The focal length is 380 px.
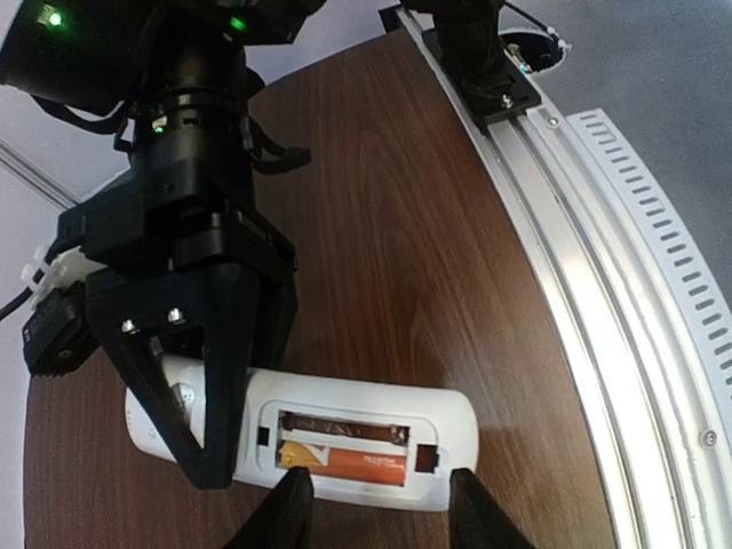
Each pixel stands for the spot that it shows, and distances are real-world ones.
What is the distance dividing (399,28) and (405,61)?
0.145 m

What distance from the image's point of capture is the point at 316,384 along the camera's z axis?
0.130m

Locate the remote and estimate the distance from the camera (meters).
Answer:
[453,416], 0.122 meters

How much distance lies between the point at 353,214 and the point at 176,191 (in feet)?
0.774

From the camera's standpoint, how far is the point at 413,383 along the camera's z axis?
0.817ft

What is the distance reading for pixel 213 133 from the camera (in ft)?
0.439

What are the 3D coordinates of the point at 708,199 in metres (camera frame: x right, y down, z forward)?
(0.261, -0.068, 0.220)

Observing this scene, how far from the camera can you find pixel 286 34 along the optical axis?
0.149 m

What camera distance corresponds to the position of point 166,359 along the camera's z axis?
13.4 cm

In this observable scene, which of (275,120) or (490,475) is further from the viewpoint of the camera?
(275,120)

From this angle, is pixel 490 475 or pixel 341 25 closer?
pixel 490 475

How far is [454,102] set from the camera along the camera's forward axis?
34.8 cm

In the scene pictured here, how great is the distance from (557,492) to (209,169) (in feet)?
0.782

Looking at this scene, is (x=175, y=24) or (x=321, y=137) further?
(x=321, y=137)

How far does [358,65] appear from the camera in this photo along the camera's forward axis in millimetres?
430

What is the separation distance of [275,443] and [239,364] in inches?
1.21

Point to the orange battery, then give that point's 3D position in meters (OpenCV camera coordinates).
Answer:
[355,460], at (-0.007, 0.057, 0.118)

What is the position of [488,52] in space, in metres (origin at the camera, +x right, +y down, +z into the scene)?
(0.111, -0.230, 0.320)

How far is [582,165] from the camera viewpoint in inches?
10.68
